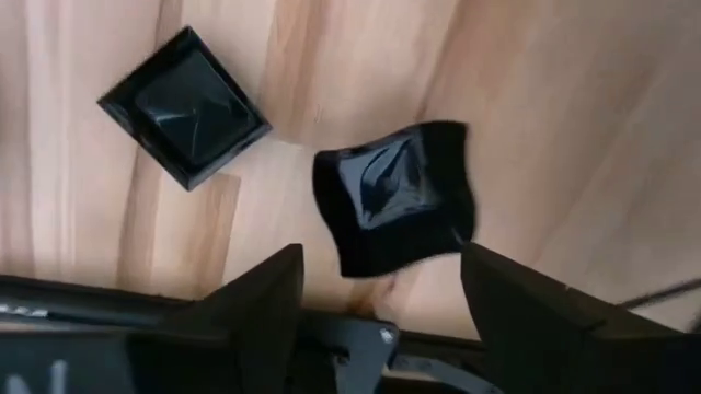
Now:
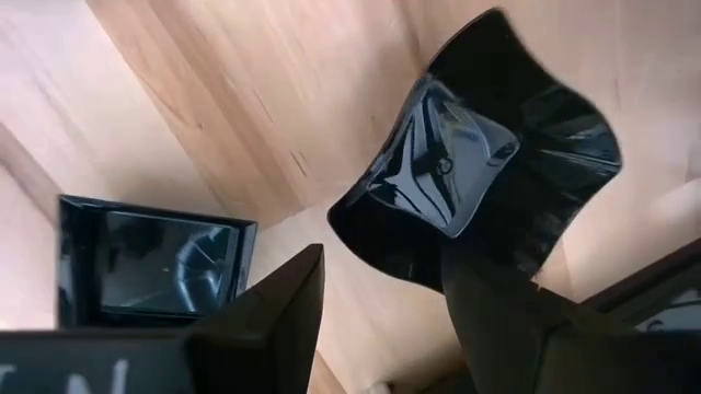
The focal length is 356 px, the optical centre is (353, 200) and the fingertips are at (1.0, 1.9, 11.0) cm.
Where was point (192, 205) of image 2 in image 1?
[242, 82]
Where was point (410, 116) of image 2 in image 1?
[386, 147]
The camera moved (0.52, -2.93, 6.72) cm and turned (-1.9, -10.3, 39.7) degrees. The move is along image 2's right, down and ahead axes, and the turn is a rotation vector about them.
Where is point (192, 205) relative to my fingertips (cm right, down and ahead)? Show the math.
Same point in image 1: (242, 82)
Lens distortion: small
Without the rotation = (242, 82) rotated by (1.9, 10.3, -39.7) degrees = (254, 150)
Disparity in x = 254 - 192 = 62 px
Pixels from centre = 254 - 353 = -99 px
Depth = (focal length * move right - pixels from centre * move ahead) / disparity = (356 * 0.52 - (-99) * 6.72) / 62 = (185.12 - (-665.28)) / 62 = 850.4 / 62 = 13.7 cm
Right of the camera = (x - centre x) * depth / focal length = (192 - 353) * 13.7 / 356 = -6.2 cm
Down from the camera = (y - centre y) * depth / focal length = (205 - 200) * 13.7 / 356 = 0.2 cm
From the fingertips = (right, down, depth) - fingertips = (-6.2, 0.2, 13.7) - (1.0, 1.9, 11.0) = (-7.2, -1.7, 2.7) cm
Would the fingertips close on that exact spot? no
